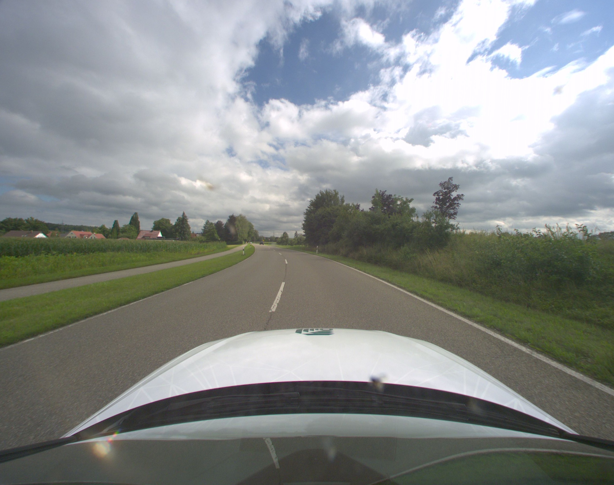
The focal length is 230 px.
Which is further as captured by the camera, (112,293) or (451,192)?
(451,192)

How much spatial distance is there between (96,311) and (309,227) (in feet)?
126

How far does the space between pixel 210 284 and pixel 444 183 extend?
2049 cm

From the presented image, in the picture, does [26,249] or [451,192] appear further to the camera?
[26,249]

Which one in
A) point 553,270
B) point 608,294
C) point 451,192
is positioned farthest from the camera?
point 451,192

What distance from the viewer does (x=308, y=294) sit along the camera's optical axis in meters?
6.86

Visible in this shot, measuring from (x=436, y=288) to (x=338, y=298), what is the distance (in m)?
3.91

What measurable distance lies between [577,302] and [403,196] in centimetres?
3333

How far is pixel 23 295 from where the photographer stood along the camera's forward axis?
7.62 meters

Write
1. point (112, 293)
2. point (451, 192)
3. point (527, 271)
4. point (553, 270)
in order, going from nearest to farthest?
point (553, 270) → point (527, 271) → point (112, 293) → point (451, 192)

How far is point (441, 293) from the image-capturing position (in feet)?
21.0

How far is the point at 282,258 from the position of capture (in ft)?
73.4

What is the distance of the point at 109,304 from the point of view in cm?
582

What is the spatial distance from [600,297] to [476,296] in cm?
229

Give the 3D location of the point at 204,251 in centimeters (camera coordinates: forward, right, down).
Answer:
(3488, -1619, 149)

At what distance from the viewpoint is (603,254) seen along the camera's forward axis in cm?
613

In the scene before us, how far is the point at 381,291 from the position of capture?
6960mm

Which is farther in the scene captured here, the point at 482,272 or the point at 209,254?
the point at 209,254

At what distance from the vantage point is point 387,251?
15.5 meters

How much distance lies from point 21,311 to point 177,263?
14599mm

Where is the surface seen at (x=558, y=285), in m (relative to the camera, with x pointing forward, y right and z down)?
(5.82, 6.26, 1.11)

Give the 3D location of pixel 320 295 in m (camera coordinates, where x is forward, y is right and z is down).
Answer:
(6.55, 0.25, 1.54)

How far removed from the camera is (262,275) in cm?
1112
